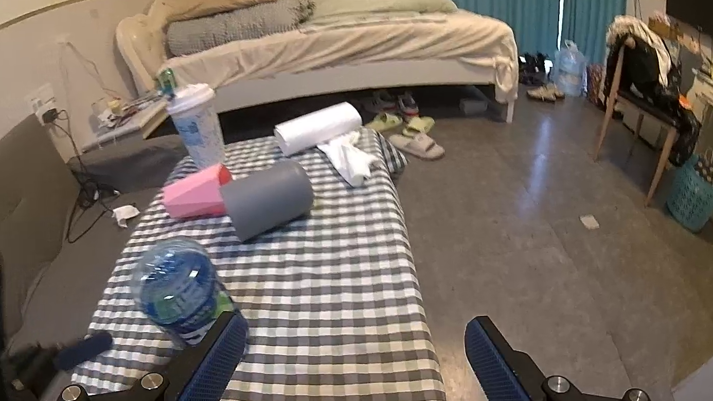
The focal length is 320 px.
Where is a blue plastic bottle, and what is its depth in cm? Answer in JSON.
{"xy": [177, 288], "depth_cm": 19.6}
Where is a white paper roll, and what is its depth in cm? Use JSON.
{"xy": [298, 134], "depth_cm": 49.3}
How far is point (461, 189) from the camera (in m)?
1.226
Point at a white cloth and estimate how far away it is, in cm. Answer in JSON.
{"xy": [346, 157], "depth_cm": 44.0}
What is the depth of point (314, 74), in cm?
145.8
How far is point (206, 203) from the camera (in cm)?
38.8
